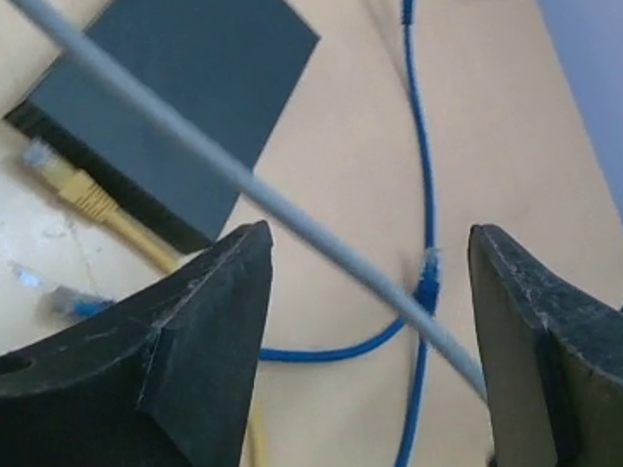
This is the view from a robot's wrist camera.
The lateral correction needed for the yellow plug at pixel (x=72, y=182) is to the left.
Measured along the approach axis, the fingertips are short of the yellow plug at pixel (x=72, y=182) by 8.5 cm.
